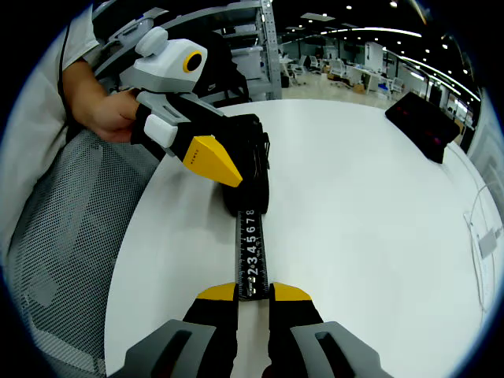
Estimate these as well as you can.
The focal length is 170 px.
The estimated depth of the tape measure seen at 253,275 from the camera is 11.3 centimeters.
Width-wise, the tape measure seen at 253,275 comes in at 2.1 centimeters.
